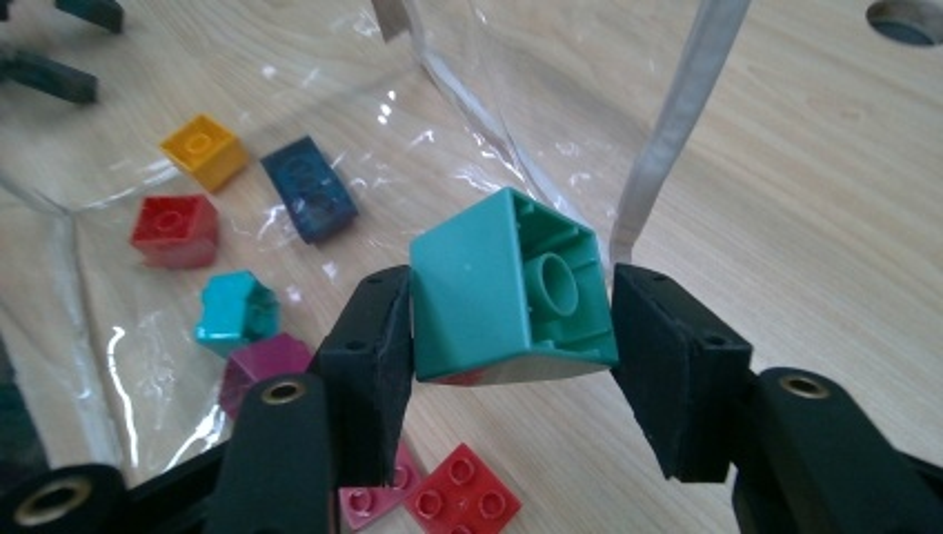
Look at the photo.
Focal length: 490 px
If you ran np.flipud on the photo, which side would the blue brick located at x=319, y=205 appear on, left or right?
left
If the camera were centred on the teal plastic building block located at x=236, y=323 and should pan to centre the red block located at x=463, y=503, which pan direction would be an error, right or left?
left
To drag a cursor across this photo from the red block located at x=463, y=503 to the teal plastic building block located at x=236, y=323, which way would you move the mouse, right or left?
left
